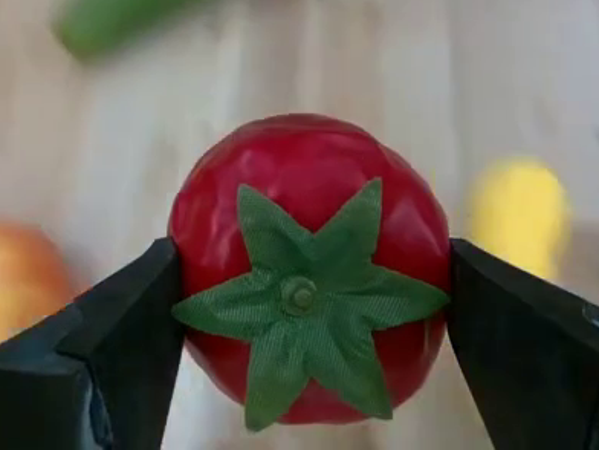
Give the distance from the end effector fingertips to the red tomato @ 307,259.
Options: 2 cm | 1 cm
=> 2 cm
